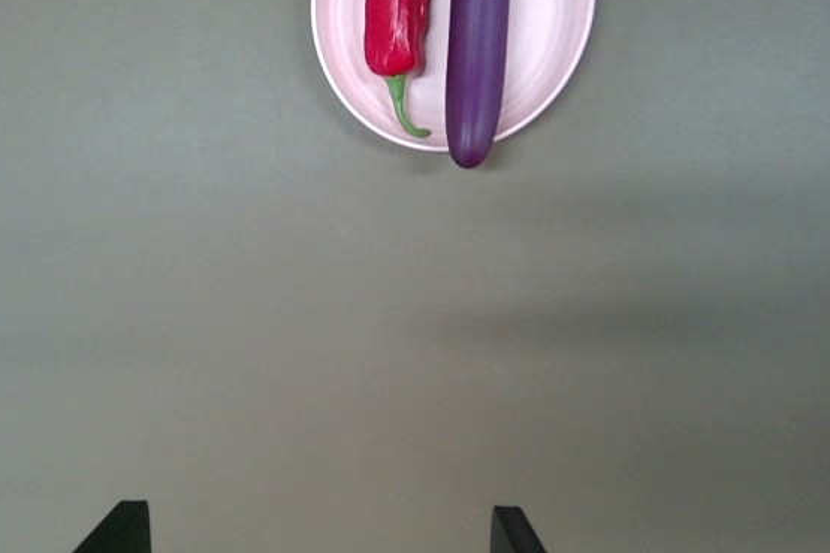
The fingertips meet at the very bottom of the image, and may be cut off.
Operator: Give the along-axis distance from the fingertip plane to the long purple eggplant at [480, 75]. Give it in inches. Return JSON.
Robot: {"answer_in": 9.7}
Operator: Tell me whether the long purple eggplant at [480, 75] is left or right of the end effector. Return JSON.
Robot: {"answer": "right"}
